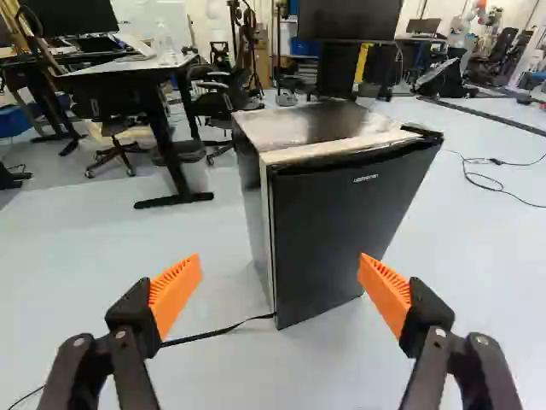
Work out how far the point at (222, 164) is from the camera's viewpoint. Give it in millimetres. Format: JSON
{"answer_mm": 2029}

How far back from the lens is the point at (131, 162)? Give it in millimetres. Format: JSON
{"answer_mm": 2042}

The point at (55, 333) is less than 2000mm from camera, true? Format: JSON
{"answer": true}

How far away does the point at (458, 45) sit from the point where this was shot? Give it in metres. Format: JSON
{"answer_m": 3.921}

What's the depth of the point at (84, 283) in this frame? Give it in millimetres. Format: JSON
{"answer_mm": 1039}

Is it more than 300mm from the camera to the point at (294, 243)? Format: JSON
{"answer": true}

